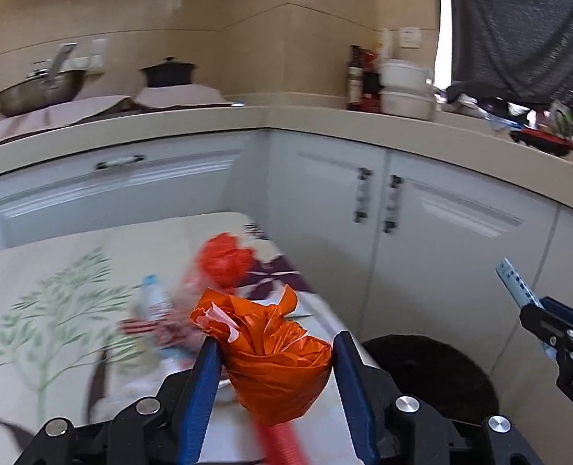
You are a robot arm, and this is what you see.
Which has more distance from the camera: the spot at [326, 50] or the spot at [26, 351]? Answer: The spot at [326, 50].
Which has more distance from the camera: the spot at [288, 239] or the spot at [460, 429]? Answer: The spot at [288, 239].
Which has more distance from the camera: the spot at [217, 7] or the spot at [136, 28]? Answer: The spot at [217, 7].
